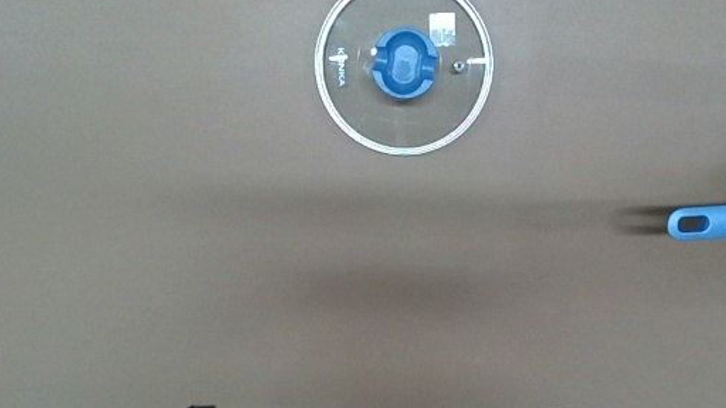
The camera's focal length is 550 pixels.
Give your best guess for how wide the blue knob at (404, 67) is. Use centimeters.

5.4

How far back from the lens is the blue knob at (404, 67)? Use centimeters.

48.8

